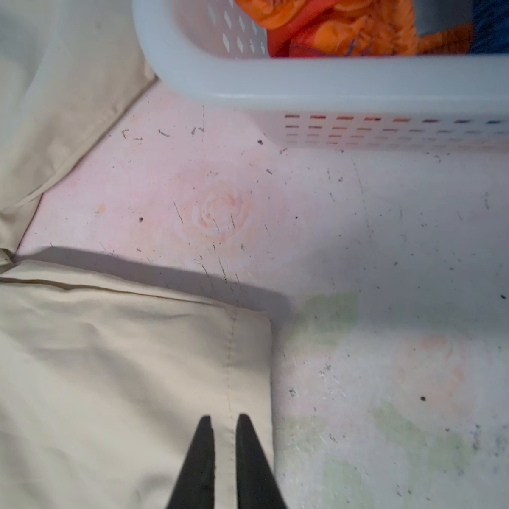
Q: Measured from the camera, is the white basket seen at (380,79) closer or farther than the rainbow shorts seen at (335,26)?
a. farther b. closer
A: b
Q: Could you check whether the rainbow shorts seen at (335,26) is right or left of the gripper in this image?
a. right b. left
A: a
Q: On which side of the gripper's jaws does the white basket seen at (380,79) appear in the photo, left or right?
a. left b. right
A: b
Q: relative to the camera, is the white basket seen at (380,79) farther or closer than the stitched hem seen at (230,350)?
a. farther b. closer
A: b
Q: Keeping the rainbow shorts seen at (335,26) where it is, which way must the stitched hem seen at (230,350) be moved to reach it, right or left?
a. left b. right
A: b
